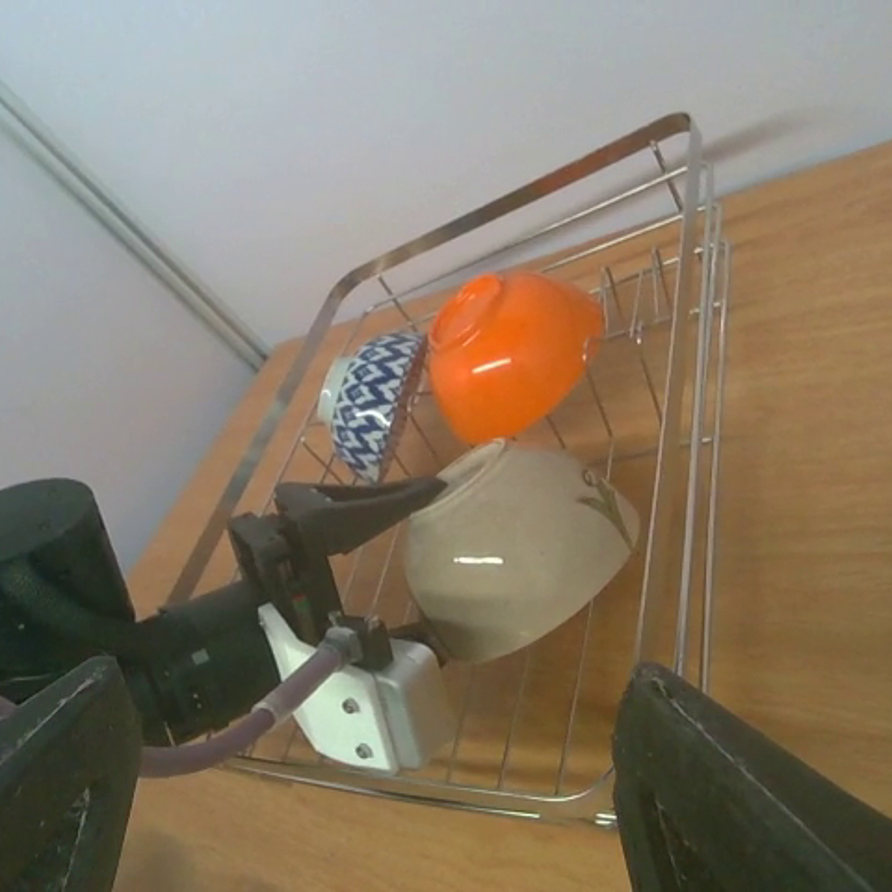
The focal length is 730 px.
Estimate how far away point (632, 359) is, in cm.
49.1
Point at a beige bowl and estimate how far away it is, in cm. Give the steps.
Location: (528, 534)
Edge pixels: (418, 606), (598, 478)
Size in the image = sqrt((598 - 418)**2 + (606 - 478)**2) = 221 px
True size ~ 9.9 cm
Distance = focal length * true size / size in the image = 730 * 9.9 / 221 = 32.7 cm
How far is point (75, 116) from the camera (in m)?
0.768
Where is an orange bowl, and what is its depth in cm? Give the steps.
Location: (515, 339)
Edge pixels: (443, 413), (572, 284)
Size in the image = sqrt((572 - 443)**2 + (413 - 284)**2) = 182 px
True size ~ 10.3 cm
Distance = focal length * true size / size in the image = 730 * 10.3 / 182 = 41.3 cm
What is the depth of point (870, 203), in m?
0.440
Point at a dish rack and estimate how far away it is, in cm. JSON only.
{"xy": [528, 753], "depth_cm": 35.5}
